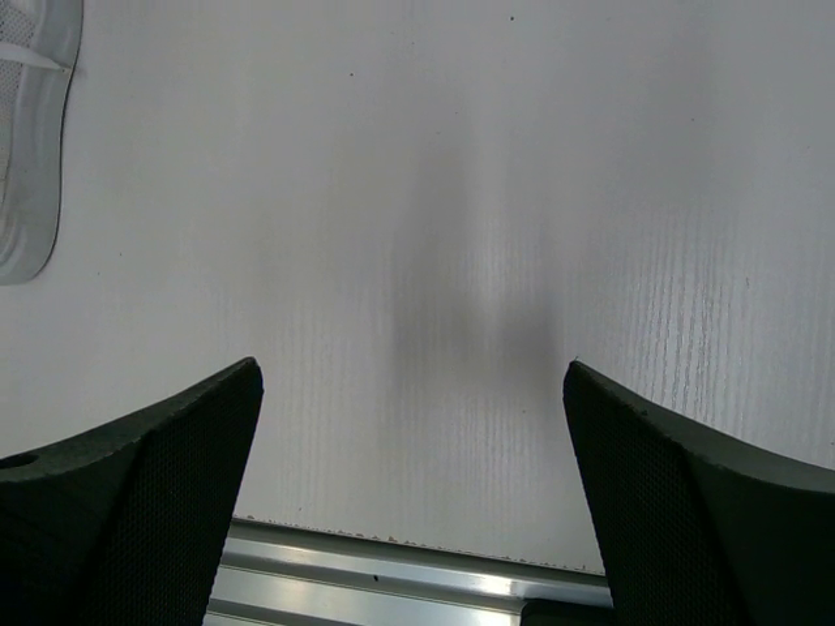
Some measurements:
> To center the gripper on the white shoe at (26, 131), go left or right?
Left.
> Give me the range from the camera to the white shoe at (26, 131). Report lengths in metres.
0.292 m.
